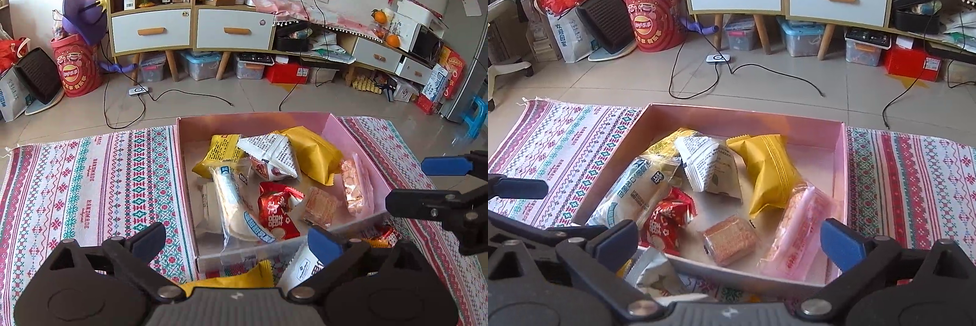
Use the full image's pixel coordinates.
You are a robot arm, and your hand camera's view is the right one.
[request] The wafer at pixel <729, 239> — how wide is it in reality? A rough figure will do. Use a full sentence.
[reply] To fit around the wafer at pixel <729, 239>, the fingers should spread 5 cm.
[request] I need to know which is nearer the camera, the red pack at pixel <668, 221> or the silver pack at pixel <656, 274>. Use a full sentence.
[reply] In this photo, of the red pack at pixel <668, 221> and the silver pack at pixel <656, 274>, the one closer to the camera is the silver pack.
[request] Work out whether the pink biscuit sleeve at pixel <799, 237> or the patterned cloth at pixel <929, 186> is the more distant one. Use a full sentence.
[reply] Depth comparison of the pink biscuit sleeve at pixel <799, 237> and the patterned cloth at pixel <929, 186>: the farther is the patterned cloth.
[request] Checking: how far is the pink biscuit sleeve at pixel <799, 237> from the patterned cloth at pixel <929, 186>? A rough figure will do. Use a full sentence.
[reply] Taking depth into account, the pink biscuit sleeve at pixel <799, 237> and the patterned cloth at pixel <929, 186> are 20 cm apart.
